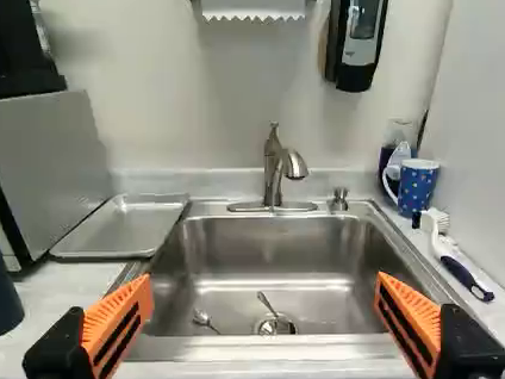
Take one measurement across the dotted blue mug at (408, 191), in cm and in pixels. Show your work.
Real size ≈ 14.6 cm
Endpoints: (401, 214), (418, 159)
Apparent size = sqrt((418 - 401)^2 + (214 - 159)^2) = 58 px
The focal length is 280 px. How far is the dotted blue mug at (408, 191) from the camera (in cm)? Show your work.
Distance = focal length * real size / apparent size = 280 * 14.6 / 58 = 70.5 cm
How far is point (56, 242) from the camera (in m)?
0.605
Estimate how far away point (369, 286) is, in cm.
72.8
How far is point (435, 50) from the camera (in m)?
0.735
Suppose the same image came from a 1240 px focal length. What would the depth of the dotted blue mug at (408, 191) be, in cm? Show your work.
Distance = focal length * real size / apparent size = 1240 * 14.6 / 58 = 312.1 cm
